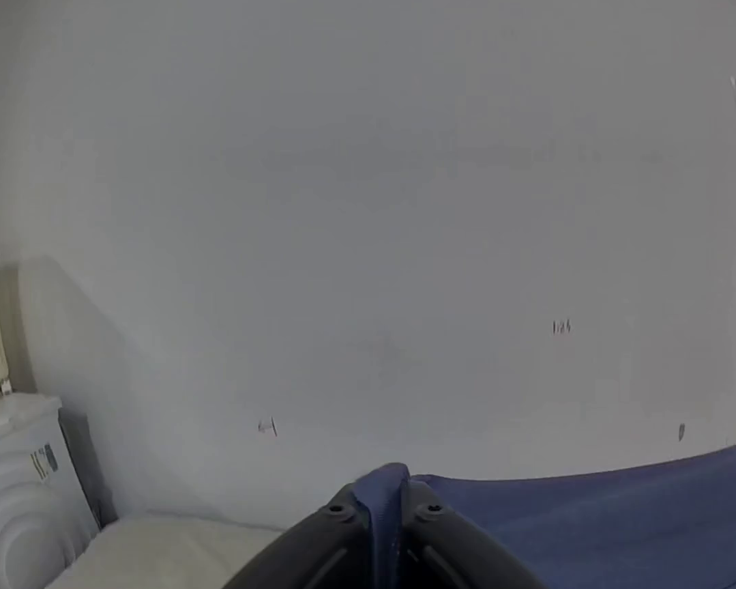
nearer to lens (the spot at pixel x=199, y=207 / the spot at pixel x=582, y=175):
The spot at pixel x=582, y=175
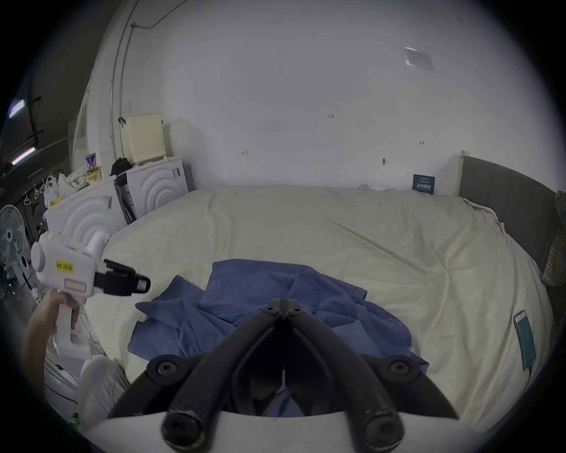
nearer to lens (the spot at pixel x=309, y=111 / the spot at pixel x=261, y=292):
The spot at pixel x=261, y=292
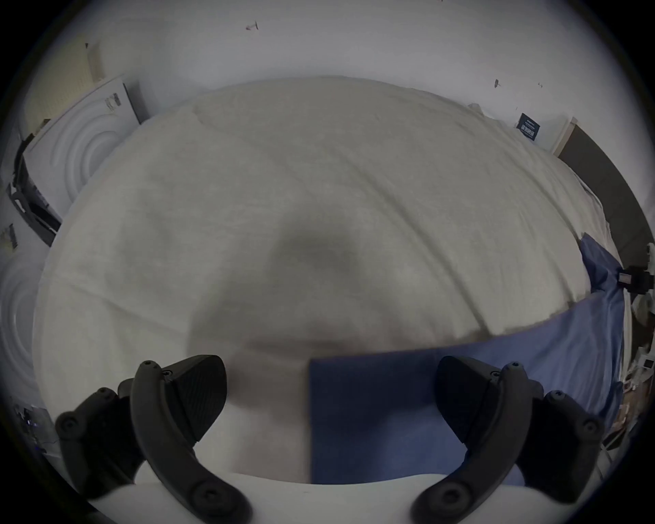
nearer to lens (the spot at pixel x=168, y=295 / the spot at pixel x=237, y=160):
The spot at pixel x=168, y=295
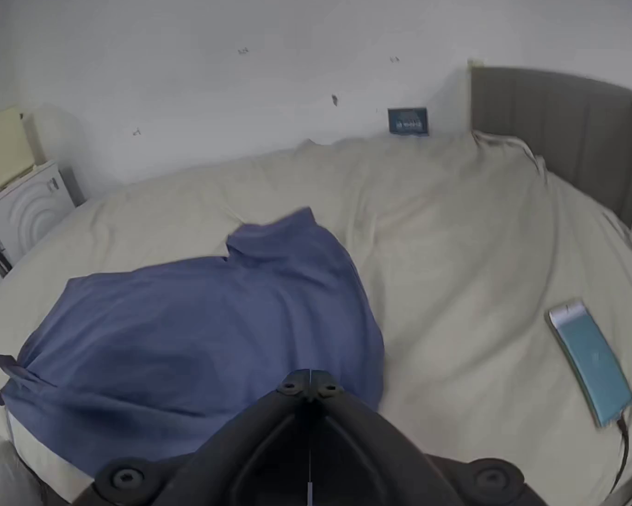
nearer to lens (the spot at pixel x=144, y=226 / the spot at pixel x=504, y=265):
The spot at pixel x=504, y=265
